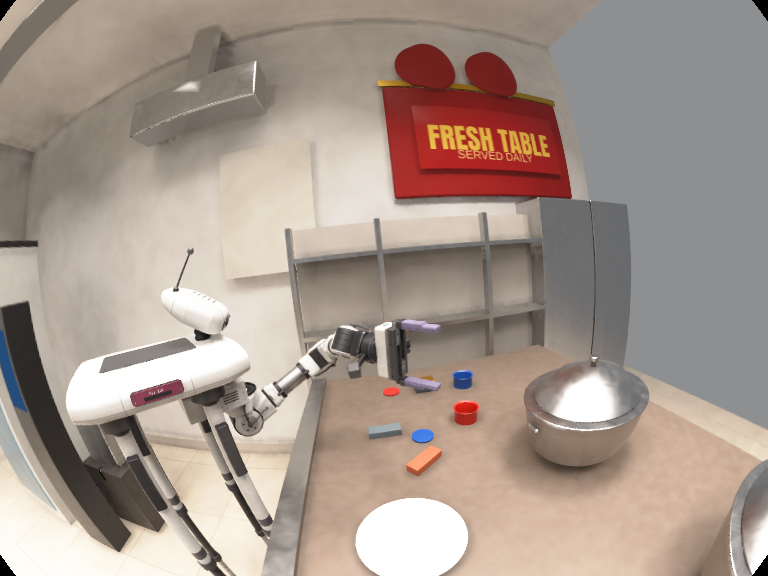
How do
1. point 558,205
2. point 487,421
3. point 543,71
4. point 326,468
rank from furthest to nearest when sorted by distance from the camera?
1. point 543,71
2. point 558,205
3. point 487,421
4. point 326,468

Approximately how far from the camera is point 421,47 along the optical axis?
5.999 ft

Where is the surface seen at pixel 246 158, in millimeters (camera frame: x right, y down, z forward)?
(-1061, -1000, 1839)

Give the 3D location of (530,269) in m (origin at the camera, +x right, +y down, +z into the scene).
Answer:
(1.041, -0.131, 1.815)

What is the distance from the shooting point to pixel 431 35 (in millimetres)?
1913

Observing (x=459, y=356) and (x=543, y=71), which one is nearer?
(x=459, y=356)

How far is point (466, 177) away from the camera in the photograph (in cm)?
205.5

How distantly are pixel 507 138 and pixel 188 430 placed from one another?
4034mm

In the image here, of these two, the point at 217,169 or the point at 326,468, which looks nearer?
the point at 326,468

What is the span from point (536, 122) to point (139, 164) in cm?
373.5

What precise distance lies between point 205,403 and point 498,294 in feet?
5.781

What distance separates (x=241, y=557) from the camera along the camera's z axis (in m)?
0.985

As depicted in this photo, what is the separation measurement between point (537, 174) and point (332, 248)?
1906mm

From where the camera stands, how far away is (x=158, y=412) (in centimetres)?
202.1

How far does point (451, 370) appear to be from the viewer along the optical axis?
5.110ft

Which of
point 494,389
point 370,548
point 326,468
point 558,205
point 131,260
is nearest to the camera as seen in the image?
point 370,548

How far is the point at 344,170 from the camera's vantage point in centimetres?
200.0

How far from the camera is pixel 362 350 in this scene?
577 millimetres

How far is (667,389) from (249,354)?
4.297 m

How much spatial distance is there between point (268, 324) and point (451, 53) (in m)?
2.934

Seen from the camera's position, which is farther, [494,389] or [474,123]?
[474,123]

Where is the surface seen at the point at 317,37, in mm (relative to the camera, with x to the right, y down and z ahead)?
(-610, -2298, 1811)

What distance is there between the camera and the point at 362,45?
6.133ft
